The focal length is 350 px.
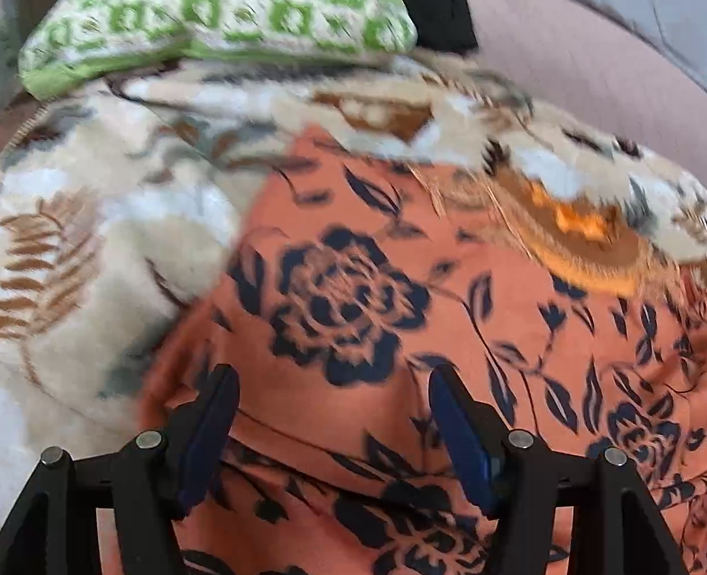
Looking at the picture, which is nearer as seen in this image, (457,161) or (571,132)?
(457,161)

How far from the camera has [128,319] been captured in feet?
0.513

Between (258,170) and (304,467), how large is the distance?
0.204 metres

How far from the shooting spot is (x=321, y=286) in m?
0.153

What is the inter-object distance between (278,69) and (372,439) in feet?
1.287

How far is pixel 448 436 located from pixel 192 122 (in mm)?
321

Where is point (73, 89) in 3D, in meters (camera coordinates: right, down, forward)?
(-0.364, -0.261, 0.295)

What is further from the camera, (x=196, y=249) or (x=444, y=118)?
(x=444, y=118)

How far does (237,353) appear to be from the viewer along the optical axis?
0.135 meters

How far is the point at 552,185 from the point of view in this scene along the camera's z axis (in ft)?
0.908

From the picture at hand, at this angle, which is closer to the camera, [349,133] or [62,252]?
[62,252]

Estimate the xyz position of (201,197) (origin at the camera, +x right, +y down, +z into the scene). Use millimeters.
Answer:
(-98, -58, 207)

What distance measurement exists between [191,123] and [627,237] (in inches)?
16.62

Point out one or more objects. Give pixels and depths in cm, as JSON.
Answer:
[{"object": "orange floral garment", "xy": [390, 321], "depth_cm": 15.6}, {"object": "leaf-print blanket", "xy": [47, 241], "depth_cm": 18.1}]

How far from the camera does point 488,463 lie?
0.233ft

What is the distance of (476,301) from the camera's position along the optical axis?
17.6 centimetres

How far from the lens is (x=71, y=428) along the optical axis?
0.373 ft

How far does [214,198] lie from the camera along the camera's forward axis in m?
0.204
